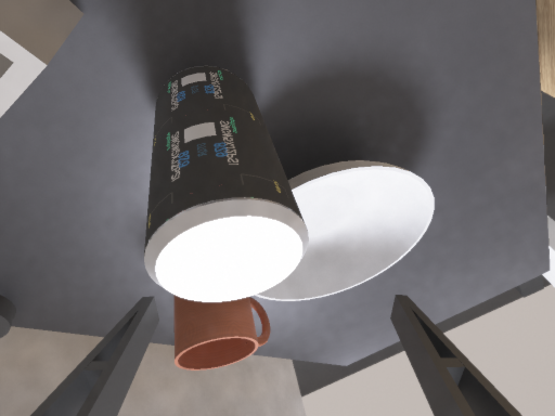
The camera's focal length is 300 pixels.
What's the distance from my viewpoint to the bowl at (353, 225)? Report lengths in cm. 32.7 centimeters
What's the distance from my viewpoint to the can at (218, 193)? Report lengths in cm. 10.0 centimeters
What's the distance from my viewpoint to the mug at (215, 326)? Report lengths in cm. 26.8 centimeters
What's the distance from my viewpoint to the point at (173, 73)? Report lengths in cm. 17.6 centimeters
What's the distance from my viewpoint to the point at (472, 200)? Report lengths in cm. 35.9 centimeters
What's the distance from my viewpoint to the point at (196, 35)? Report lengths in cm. 16.5 centimeters
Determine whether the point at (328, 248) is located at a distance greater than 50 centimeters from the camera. nope
